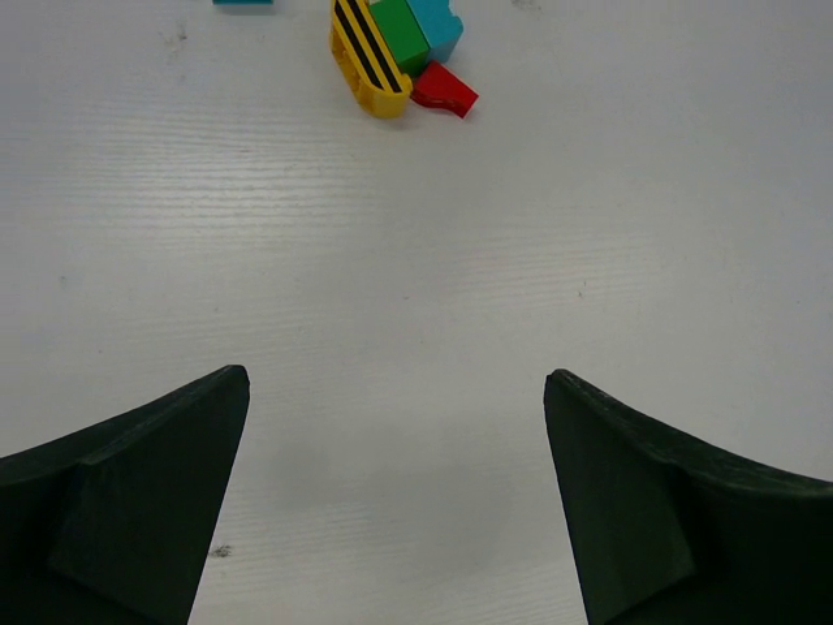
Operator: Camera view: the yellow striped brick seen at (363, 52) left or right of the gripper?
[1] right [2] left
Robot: 2
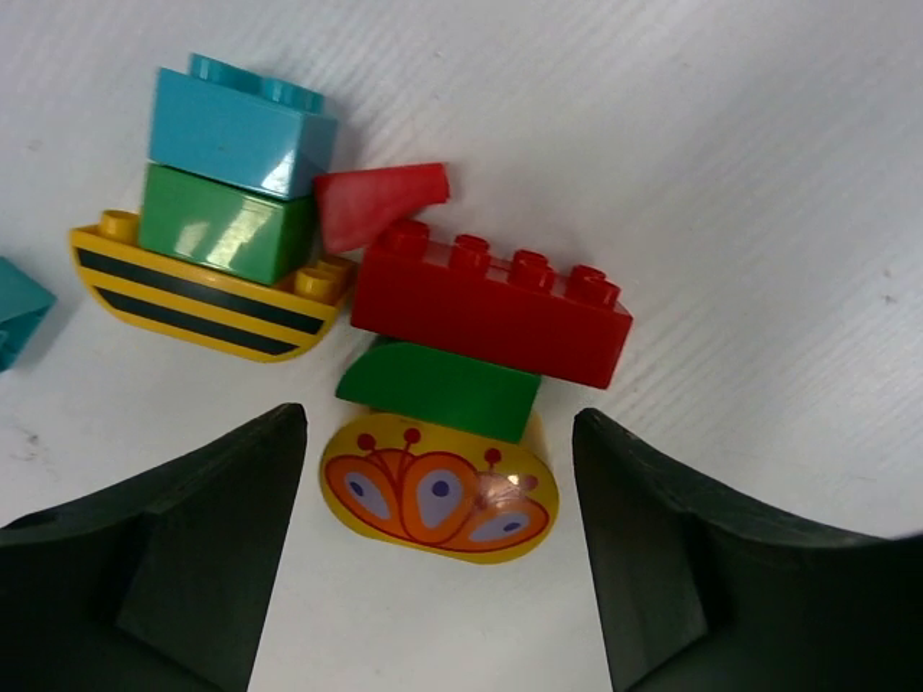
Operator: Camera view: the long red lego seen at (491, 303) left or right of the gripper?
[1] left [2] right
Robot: 2
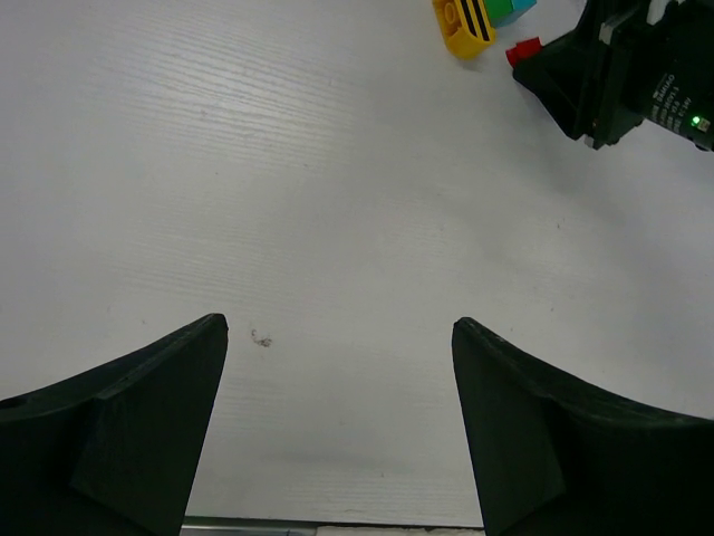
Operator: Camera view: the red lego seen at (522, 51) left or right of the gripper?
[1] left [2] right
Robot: 2
